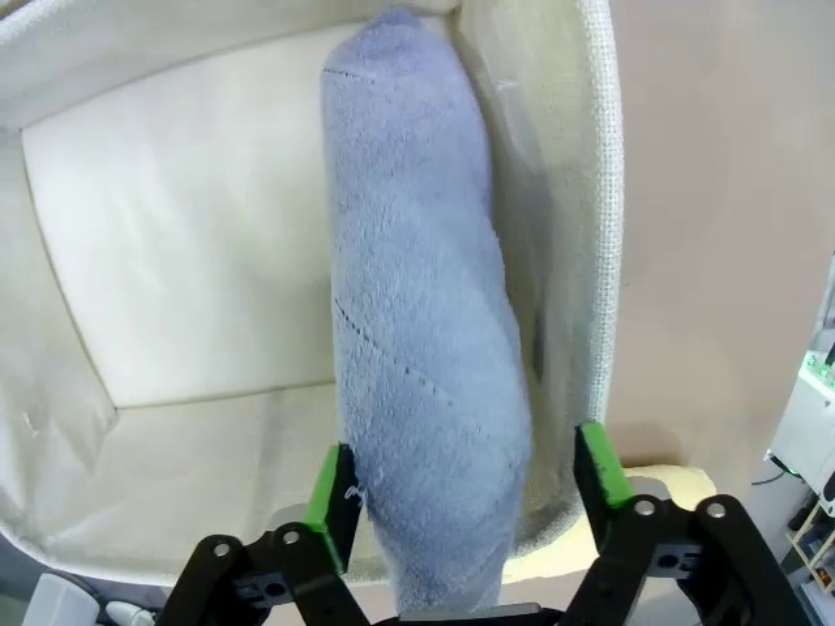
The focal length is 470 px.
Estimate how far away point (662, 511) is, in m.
0.09
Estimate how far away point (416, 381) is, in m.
0.14
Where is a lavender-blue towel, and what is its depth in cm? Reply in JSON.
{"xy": [418, 327], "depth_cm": 14.4}
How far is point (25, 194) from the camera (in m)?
0.20
